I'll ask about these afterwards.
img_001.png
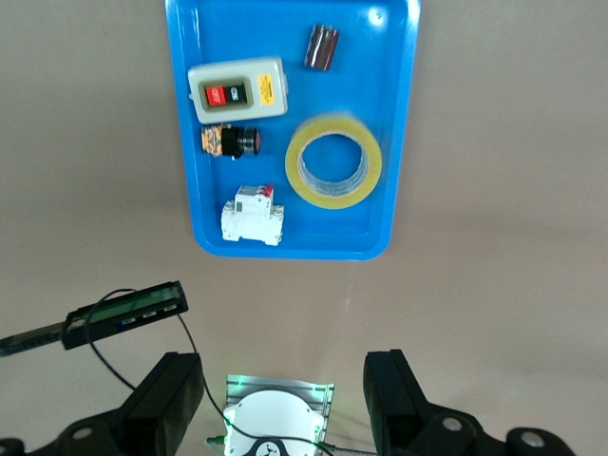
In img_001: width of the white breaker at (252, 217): 79mm
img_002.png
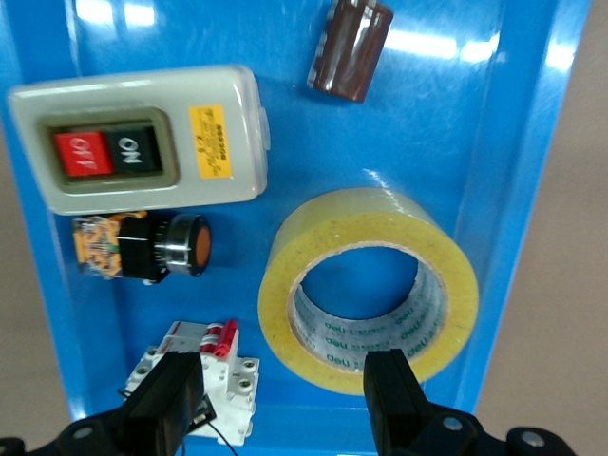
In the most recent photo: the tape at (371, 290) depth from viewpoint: 240mm
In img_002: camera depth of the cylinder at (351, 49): 166mm
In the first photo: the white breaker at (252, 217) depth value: 473mm
